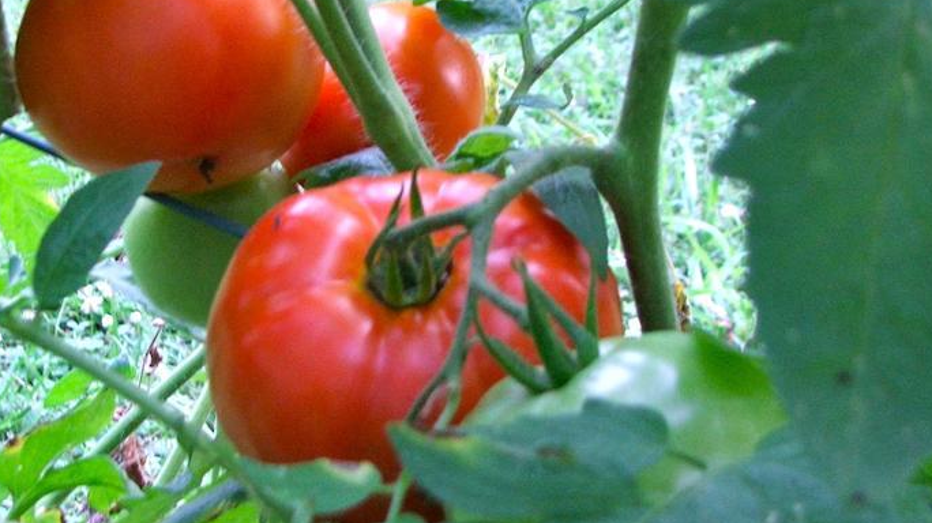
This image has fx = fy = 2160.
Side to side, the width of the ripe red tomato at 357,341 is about 8.5cm.
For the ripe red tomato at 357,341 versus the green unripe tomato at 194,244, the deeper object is the green unripe tomato.
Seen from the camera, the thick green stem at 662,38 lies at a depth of 49.9cm.
